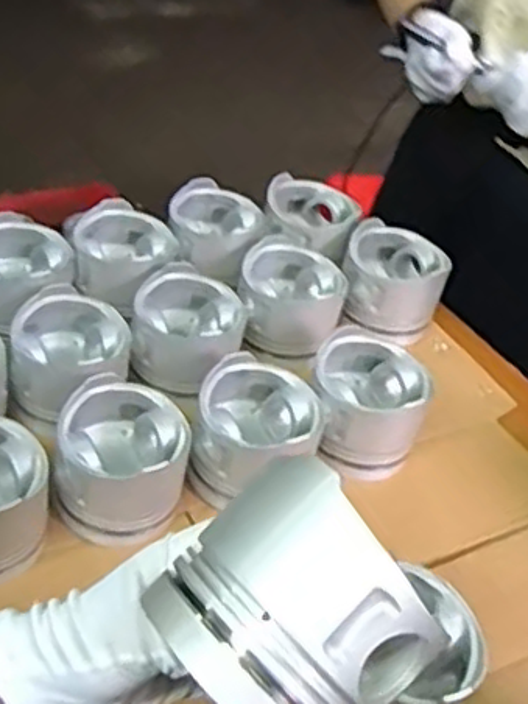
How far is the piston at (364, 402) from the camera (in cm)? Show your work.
Edges: (361, 328), (361, 479)
Actual size: about 13.7 cm
Size in pixels = 479 - 328 = 151 px
Focal length: about 870 px
Distance = focal length * actual size / size in pixels = 870 * 13.7 / 151 = 78.9 cm
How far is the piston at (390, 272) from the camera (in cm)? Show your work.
Edges: (409, 230), (370, 330)
Actual size: about 11.2 cm
Size in pixels = sqrt((409 - 370)^2 + (330 - 230)^2) = 107 px
Distance = focal length * actual size / size in pixels = 870 * 11.2 / 107 = 91.1 cm
